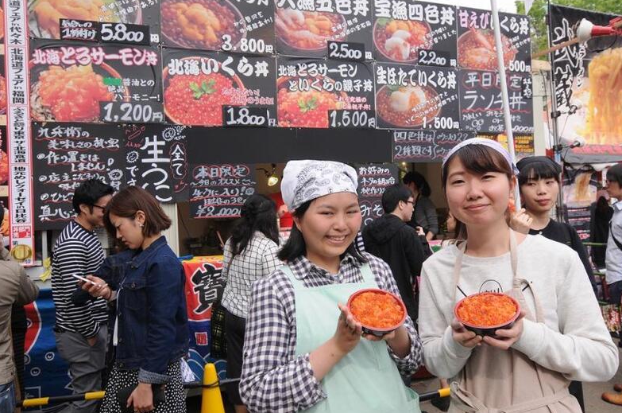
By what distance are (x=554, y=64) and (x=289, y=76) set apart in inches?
230

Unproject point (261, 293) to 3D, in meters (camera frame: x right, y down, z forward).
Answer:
(-0.17, 0.31, 1.89)

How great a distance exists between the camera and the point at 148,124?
21.4ft

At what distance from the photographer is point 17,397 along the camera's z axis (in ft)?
11.9

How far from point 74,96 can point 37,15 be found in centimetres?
96

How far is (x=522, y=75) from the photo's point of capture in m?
8.89

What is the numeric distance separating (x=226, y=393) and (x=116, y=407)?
2.50 m

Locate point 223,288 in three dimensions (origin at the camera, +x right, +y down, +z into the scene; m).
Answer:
(-0.84, 0.79, 5.14)

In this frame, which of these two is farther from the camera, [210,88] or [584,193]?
[584,193]

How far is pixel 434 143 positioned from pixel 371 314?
6774 mm

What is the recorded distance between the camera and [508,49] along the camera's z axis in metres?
8.82

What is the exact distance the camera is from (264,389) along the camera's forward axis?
175 cm

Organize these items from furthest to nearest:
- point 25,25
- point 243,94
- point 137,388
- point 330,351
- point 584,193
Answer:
1. point 584,193
2. point 243,94
3. point 25,25
4. point 137,388
5. point 330,351

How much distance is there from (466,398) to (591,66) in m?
10.6

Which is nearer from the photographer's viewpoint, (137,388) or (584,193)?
(137,388)

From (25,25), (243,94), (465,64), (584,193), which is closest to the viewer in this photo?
(25,25)

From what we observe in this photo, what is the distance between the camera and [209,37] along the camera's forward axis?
6.88 meters

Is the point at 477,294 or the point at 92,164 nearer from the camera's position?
the point at 477,294

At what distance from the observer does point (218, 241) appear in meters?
10.3

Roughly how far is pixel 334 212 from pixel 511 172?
668 millimetres

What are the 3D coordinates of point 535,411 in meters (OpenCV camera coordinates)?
(0.75, 0.68, 1.77)

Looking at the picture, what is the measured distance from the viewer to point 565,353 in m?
1.71

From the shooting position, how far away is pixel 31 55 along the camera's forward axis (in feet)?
19.6
